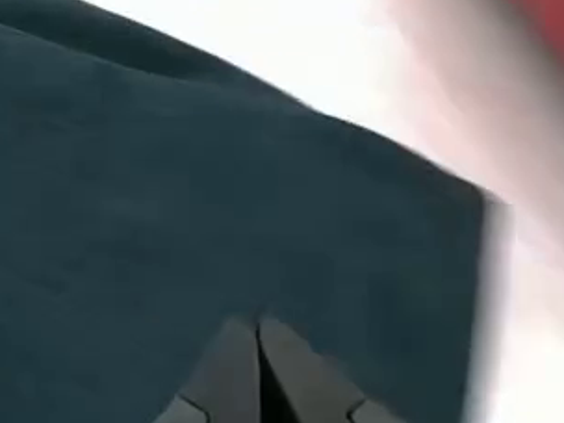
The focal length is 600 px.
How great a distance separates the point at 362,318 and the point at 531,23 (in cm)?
22.8

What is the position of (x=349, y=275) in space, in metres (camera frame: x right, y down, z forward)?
(0.029, 0.029, 0.278)

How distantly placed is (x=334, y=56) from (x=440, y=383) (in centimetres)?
18.2

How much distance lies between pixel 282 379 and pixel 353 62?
0.290 meters

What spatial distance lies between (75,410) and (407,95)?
23.7 centimetres

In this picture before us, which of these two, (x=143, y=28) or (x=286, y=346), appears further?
(x=143, y=28)

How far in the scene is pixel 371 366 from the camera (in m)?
0.263

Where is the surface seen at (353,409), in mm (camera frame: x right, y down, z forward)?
(8, 23, 71)

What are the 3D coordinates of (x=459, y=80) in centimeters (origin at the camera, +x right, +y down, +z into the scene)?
(9.7, -7.2, 35.7)

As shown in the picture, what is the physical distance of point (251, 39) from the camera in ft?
1.110

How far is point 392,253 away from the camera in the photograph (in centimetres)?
28.9

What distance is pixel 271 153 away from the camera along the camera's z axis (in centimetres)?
28.9

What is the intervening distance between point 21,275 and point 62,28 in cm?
13.4

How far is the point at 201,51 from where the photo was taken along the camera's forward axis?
1.022 ft

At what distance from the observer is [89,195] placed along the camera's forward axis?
254mm

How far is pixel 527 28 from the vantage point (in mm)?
387

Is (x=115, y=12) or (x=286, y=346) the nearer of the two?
(x=286, y=346)

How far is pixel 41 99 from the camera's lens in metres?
0.263

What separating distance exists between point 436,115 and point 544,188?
6.6 cm

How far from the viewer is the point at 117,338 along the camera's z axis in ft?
0.769
